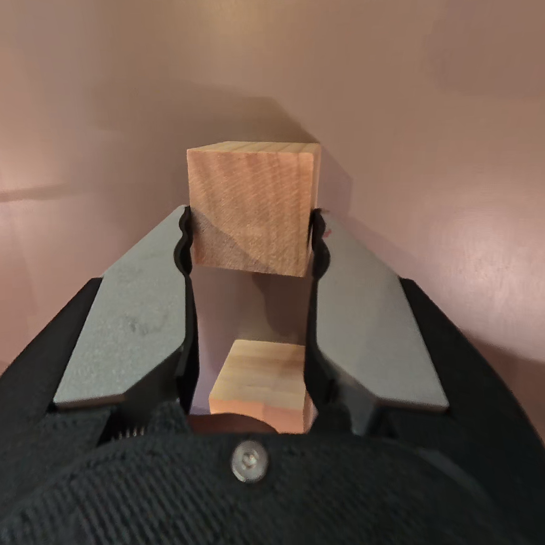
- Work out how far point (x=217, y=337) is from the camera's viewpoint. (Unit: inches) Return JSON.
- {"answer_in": 8.9}
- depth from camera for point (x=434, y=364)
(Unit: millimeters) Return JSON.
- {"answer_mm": 74}
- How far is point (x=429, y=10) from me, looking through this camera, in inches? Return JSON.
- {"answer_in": 4.9}
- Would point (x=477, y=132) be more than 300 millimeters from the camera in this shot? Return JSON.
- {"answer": false}
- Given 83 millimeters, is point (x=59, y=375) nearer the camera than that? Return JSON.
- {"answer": true}
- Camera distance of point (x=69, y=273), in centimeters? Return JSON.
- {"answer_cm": 22.7}
